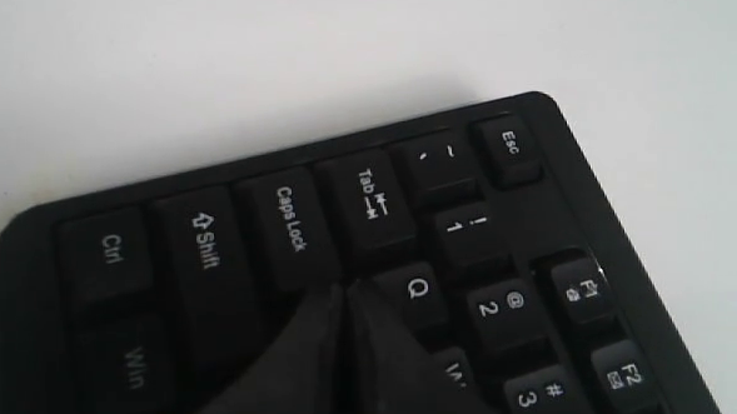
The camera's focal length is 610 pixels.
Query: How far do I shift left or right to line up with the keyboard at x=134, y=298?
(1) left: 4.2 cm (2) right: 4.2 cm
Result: (1) left: 4.2 cm
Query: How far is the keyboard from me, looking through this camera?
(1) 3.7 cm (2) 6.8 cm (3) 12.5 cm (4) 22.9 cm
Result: (3) 12.5 cm
